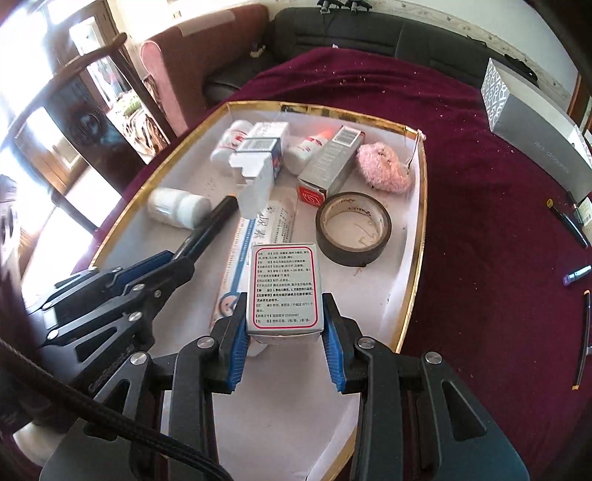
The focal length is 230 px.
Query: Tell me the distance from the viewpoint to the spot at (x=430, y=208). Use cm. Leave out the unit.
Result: 17.9
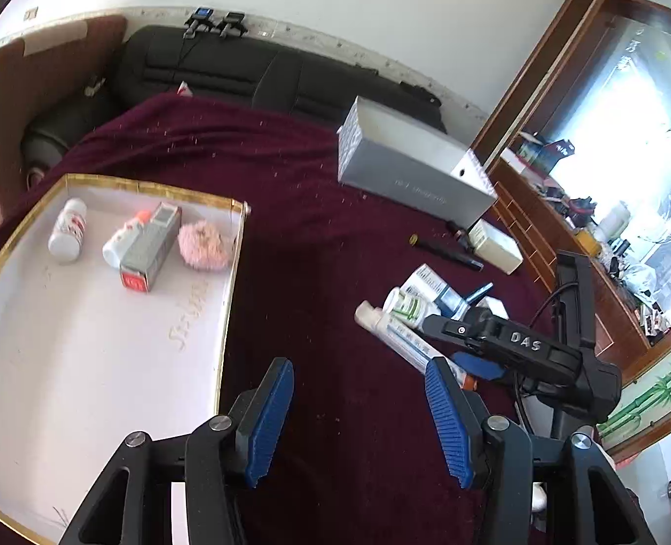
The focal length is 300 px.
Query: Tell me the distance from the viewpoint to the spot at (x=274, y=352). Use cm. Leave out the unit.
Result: 23.8
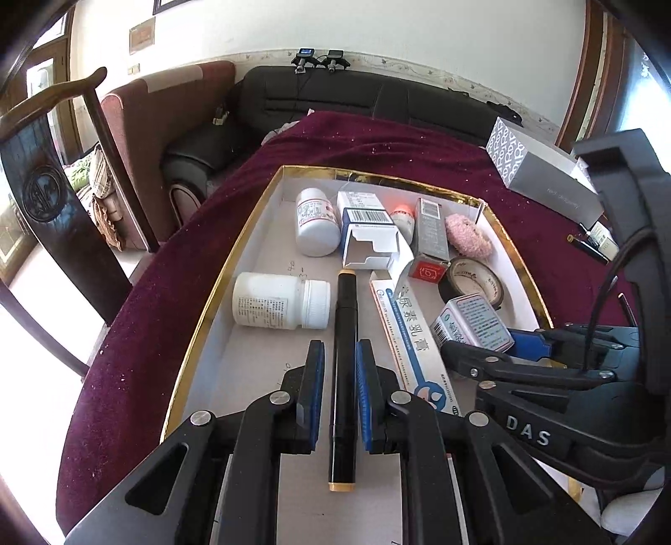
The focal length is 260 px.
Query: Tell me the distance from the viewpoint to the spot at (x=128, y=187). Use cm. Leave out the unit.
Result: 39.9
